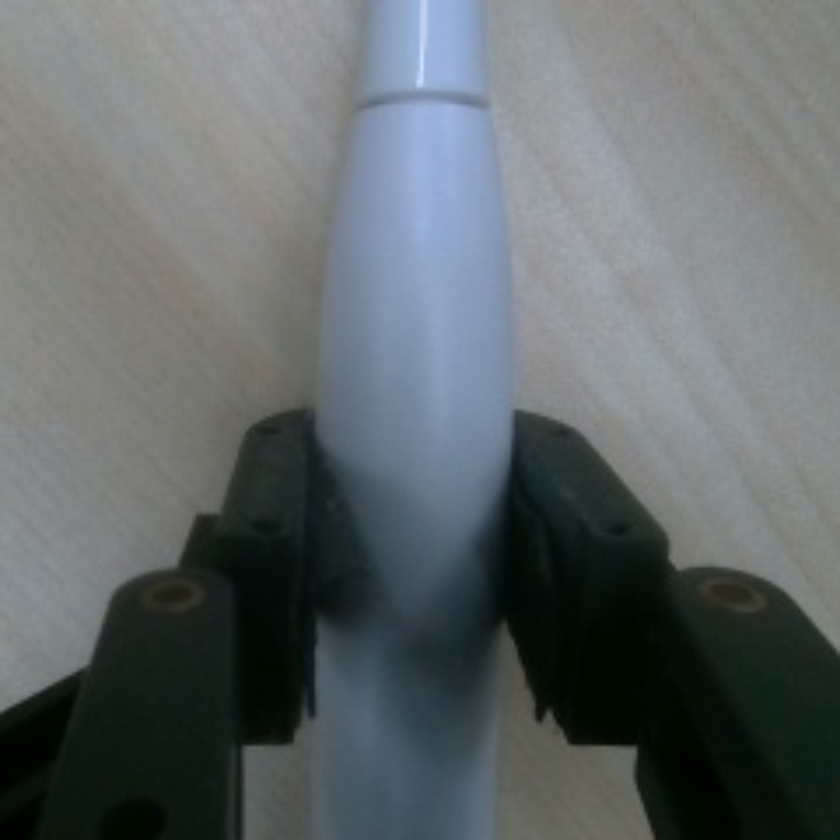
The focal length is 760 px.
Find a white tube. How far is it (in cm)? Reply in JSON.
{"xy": [414, 309], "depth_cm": 8.0}
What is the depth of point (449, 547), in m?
0.084
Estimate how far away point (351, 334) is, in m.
0.083
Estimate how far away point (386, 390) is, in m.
0.082
